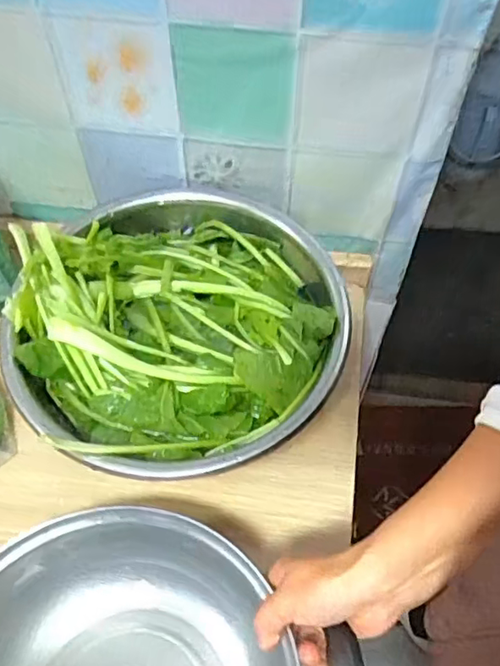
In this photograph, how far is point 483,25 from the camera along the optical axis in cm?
45.2

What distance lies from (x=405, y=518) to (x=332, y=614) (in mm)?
74

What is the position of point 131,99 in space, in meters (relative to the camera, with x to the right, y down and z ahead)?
(-0.100, -0.193, 0.534)

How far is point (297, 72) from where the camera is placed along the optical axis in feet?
1.610

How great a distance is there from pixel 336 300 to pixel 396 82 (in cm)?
17.1

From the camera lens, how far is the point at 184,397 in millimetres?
487

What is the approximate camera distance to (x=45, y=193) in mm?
636

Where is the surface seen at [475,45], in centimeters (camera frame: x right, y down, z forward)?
(16.3, -20.4, 46.3)

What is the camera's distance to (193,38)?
19.01 inches

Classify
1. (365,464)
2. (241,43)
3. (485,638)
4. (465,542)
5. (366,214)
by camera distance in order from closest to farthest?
(485,638)
(465,542)
(241,43)
(366,214)
(365,464)

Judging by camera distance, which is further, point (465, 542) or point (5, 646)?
point (5, 646)

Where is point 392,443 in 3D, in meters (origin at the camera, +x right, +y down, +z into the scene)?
(0.322, 0.252, 1.322)

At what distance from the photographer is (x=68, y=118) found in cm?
56.3

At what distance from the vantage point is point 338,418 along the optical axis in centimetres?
56.7

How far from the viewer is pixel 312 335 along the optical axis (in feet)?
1.646

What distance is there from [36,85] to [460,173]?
144.4 cm

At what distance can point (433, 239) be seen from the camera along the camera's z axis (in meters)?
1.637

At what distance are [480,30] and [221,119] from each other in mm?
207

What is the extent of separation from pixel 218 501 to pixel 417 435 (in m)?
0.950

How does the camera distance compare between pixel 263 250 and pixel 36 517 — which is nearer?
pixel 36 517

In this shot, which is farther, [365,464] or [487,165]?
[487,165]

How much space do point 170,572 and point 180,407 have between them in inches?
5.15

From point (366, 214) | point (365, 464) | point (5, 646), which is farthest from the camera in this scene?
point (365, 464)
